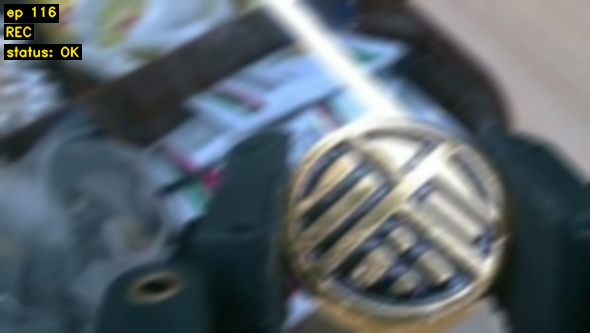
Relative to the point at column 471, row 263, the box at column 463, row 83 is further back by 14.9 cm.
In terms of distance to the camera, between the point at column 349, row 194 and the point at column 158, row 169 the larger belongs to the point at column 158, row 169.
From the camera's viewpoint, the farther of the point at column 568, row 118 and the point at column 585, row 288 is the point at column 568, row 118.
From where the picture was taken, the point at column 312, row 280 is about 9.1 cm away.
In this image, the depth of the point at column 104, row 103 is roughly 25.1 cm.
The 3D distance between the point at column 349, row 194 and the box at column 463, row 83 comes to 15.7 cm.
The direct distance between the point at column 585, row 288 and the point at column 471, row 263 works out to 1.8 cm.
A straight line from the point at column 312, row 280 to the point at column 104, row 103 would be 18.3 cm long.
